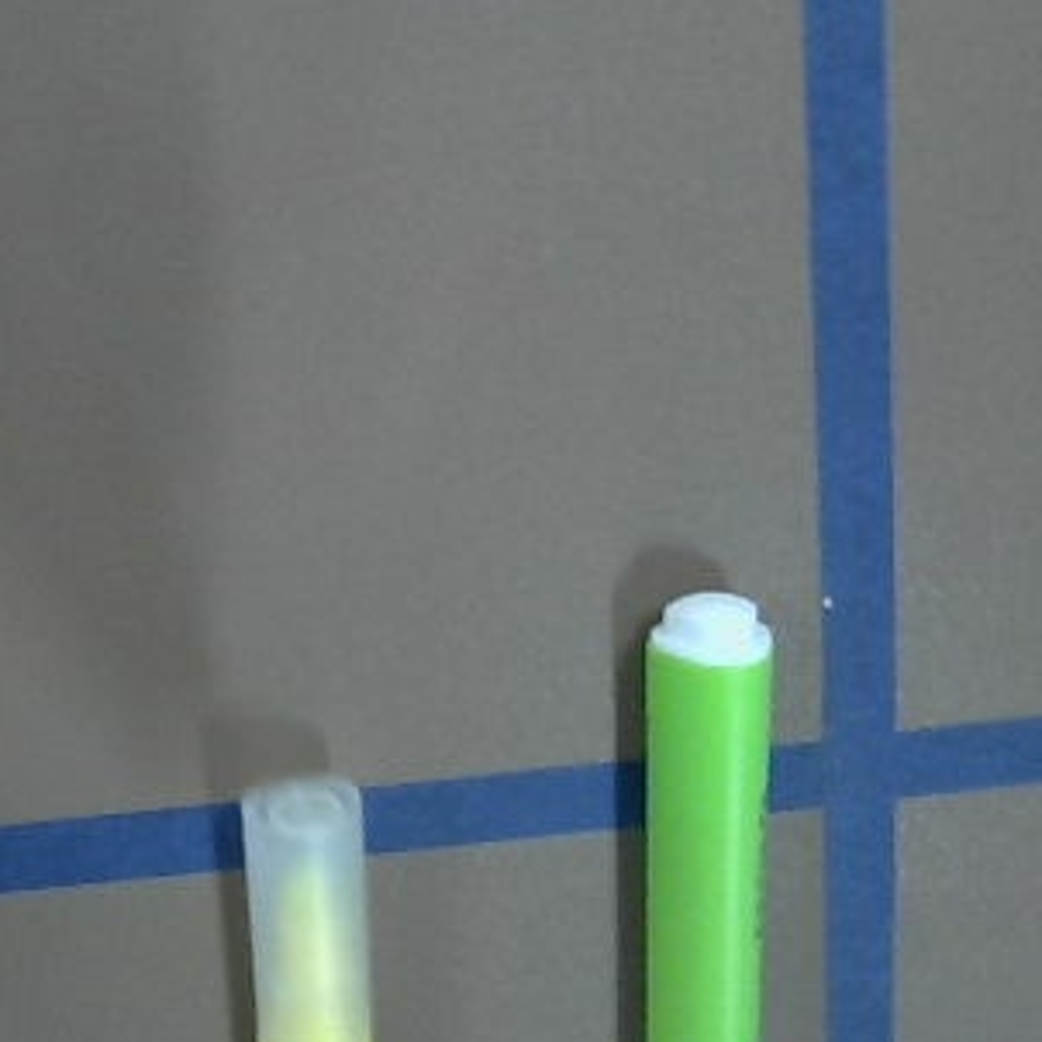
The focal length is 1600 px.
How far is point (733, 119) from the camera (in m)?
0.197
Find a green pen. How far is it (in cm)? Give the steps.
Pixel: (705, 653)
Opposite edges: (650, 952), (760, 952)
Apparent size = 760 - 650 = 110 px
Actual size ≈ 1.5 cm
Depth = focal length * actual size / apparent size = 1600 * 1.5 / 110 = 21.8 cm
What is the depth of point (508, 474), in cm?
20.8
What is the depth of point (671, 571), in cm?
21.2
